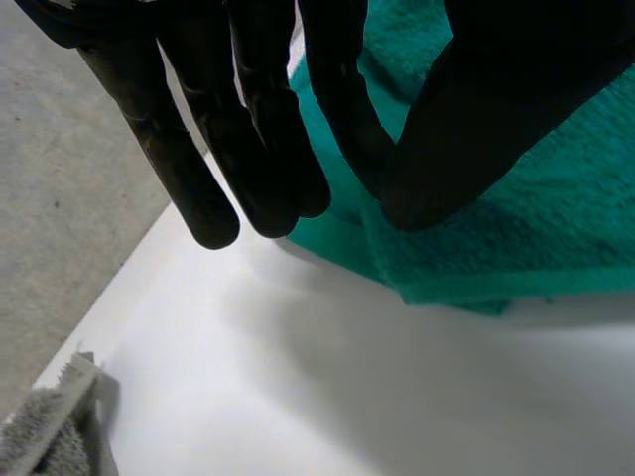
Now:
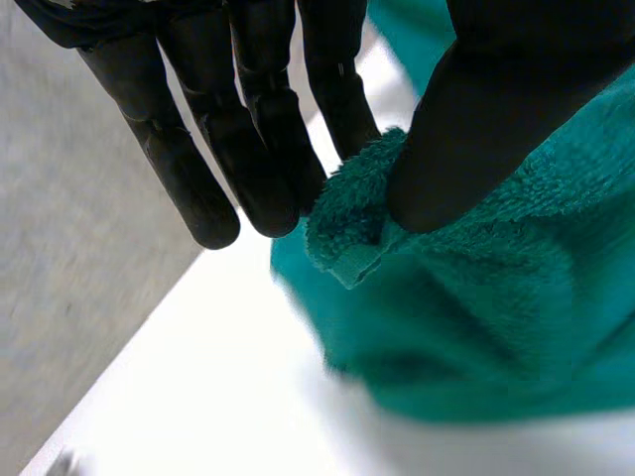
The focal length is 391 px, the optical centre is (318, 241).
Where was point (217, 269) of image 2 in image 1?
hidden
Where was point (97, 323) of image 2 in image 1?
[96, 224]
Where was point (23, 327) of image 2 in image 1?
[0, 225]
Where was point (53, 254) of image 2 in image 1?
[28, 131]
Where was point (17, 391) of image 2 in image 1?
[2, 306]
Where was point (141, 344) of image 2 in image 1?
[157, 240]
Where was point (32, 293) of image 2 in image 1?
[6, 180]
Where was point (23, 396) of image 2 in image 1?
[11, 312]
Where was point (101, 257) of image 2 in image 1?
[93, 139]
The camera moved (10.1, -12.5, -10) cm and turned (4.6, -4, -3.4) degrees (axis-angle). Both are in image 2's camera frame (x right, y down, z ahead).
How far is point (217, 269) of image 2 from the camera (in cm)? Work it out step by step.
Same point in image 1: hidden, so can't triangulate
Estimated depth ≈ 55.0 cm
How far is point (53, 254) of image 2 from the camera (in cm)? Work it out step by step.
Same point in image 1: (28, 131)
Lens distortion: small
Corrected for the turn = (28, 131) rotated by (-4.6, 4, 3.4) degrees = (79, 153)
Disparity in y = 153 - 254 = -101 px
Pixels from centre = 153 - 241 = -88 px
Depth = (focal length × move down - pixels from centre × move ahead) / disparity = (391 × (-12.5) - (-88) × (-10)) / (-101) = (-4887.5 - 880) / (-101) = -5767.5 / (-101) = 57.1 cm
